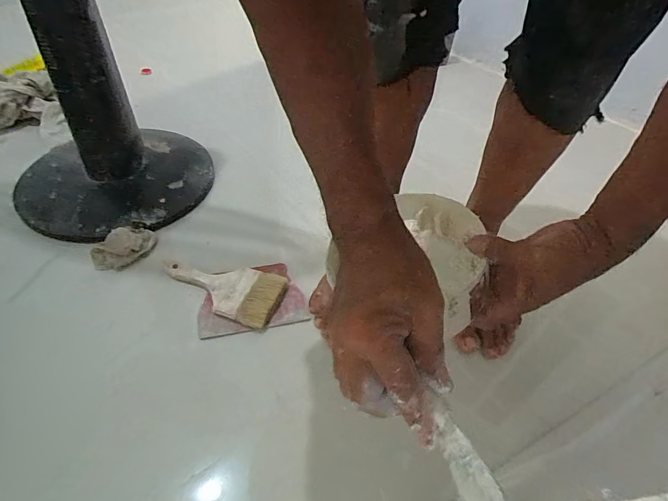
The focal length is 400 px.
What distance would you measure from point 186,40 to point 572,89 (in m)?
1.405

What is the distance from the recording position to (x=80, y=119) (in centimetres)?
70.0

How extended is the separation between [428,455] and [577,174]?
57.6cm

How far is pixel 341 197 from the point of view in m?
0.308

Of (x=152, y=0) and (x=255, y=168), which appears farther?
(x=152, y=0)

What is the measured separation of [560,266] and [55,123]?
115.8 centimetres

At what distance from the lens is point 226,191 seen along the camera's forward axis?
2.952 ft

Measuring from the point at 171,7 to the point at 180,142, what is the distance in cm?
88.2

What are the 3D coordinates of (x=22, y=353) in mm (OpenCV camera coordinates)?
(-520, 173, 641)

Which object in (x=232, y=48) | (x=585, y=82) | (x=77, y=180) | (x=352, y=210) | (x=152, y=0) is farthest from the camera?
(x=232, y=48)

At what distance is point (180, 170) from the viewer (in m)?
0.859

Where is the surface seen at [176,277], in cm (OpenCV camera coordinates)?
(-26.9, 4.6, 66.4)

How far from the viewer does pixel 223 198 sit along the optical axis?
2.890 feet

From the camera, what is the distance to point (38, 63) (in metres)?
1.139

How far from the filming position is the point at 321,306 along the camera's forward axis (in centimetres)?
62.9

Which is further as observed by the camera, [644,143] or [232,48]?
[232,48]

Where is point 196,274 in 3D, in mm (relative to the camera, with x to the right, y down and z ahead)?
(-236, 41, 669)

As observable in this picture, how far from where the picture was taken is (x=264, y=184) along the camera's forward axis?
3.278 feet

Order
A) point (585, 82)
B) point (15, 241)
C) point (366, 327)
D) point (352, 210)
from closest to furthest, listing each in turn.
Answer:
point (366, 327) < point (352, 210) < point (585, 82) < point (15, 241)

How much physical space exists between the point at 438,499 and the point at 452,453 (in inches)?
8.63

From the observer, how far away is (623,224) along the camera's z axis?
36.6cm

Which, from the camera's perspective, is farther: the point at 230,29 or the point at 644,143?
the point at 230,29

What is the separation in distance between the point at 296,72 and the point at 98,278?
62.6 centimetres
